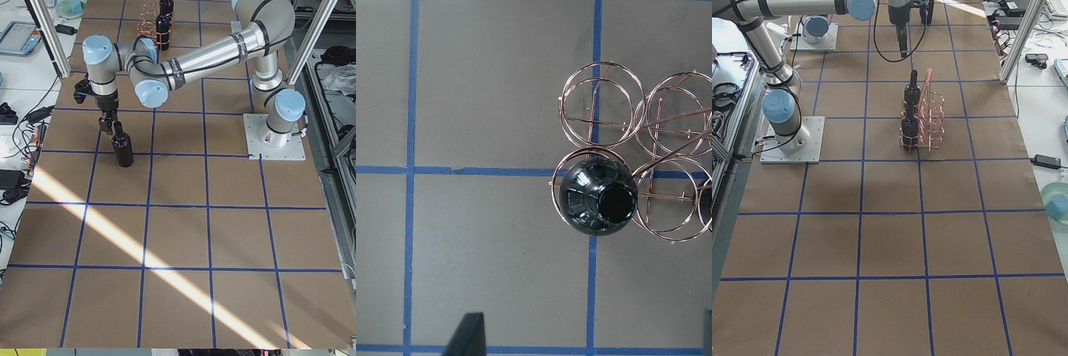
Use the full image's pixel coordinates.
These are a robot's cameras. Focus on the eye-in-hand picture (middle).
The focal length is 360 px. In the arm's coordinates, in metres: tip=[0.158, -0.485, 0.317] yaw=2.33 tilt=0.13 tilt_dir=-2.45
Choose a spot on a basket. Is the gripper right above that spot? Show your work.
Basket: at (671, 139)
Where the gripper would land: (573, 239)
Error right in the picture ≈ 0.132 m
Error up in the picture ≈ 0.131 m
Picture right, in the arm's axes = (cos(yaw), sin(yaw)) = (cos(2.33), sin(2.33)) = (-0.688, 0.725)
Picture up, in the arm's axes = (-sin(yaw), cos(yaw)) = (-0.725, -0.688)
Move = error right × picture right + error up × picture up = 0.132 × (-0.688, 0.725) + 0.131 × (-0.725, -0.688) = (-0.186, 0.006) m
Target = tip + move = (0.158, -0.485) + (-0.186, 0.006) = (-0.028, -0.479) m
Distance to move = √((-0.186)² + 0.006²) = 0.186 m
Lined up (within 0.02 m)? 0.186 ≥ 0.02, so no
